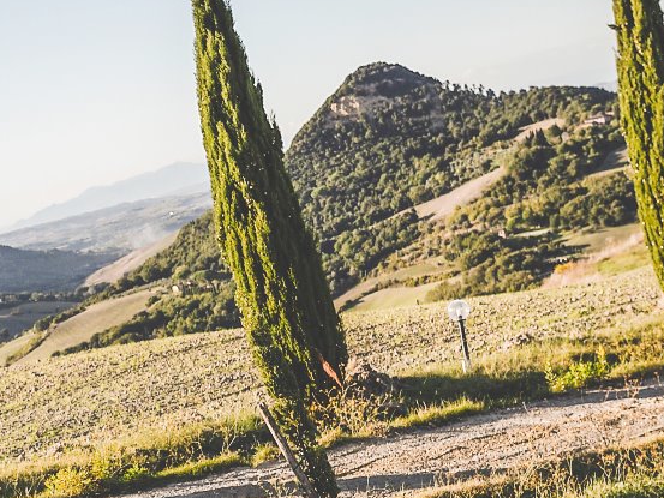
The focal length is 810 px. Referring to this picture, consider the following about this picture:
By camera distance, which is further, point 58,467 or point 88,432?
point 88,432

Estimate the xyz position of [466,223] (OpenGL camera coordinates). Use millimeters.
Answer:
(10589, 1896, -71060)

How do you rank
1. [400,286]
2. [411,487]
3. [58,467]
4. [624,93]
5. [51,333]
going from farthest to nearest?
[51,333]
[400,286]
[624,93]
[58,467]
[411,487]

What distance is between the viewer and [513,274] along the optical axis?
172 ft

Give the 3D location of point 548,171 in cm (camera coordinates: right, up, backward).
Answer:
(1785, 647, -7520)

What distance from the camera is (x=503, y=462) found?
33.6 ft

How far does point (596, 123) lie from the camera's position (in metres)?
82.5

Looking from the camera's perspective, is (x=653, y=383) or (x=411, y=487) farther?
(x=653, y=383)

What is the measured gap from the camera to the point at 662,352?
15.5 m

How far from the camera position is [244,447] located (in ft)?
42.7

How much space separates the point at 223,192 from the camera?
1501cm

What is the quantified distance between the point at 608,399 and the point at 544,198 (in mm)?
56939

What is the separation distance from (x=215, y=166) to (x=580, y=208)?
2044 inches

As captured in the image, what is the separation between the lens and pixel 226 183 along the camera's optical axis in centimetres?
1500

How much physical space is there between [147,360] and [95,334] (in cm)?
2938

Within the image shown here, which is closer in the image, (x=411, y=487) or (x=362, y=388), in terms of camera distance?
(x=411, y=487)

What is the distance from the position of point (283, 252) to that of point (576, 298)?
20.5 m

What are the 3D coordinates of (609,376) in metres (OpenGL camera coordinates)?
(4.50, -2.19, -14.62)

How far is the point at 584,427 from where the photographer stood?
11461 millimetres

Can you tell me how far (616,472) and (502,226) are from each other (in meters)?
58.4

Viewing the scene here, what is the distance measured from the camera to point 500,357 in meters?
16.5

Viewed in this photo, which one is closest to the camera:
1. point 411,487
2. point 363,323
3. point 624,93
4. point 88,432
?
point 411,487

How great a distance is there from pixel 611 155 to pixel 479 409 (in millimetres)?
66286
